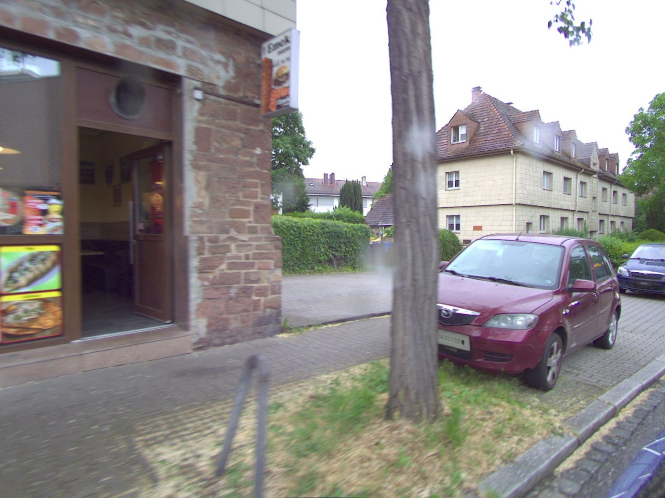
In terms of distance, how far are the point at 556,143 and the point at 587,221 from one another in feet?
23.9

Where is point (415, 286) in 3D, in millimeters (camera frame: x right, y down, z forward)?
(962, 414, 4817)

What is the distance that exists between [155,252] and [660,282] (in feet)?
40.1

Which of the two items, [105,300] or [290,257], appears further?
[290,257]

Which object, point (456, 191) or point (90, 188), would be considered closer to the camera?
point (90, 188)

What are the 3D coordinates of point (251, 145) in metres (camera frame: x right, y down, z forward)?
(-1.04, -1.29, 5.29)

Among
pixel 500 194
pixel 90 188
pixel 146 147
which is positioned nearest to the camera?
pixel 146 147

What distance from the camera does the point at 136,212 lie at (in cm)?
552

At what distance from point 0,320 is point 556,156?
2789 centimetres

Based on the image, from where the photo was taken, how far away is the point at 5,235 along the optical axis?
147 inches

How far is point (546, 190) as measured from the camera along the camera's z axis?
2543 centimetres

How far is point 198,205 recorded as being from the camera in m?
4.82

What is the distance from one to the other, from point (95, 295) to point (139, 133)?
393cm

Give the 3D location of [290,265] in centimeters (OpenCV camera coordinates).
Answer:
(-158, 60, 1541)

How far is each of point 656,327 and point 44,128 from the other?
9.62 meters

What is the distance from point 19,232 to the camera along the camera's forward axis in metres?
3.88

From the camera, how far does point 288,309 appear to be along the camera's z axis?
7524 mm

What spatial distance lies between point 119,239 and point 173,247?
449cm

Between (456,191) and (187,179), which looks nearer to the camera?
(187,179)

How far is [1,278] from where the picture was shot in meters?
3.70

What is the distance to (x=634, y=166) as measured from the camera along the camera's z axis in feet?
65.3

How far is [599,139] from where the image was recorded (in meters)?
35.2

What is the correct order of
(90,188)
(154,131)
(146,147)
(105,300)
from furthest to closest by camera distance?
(90,188)
(105,300)
(146,147)
(154,131)
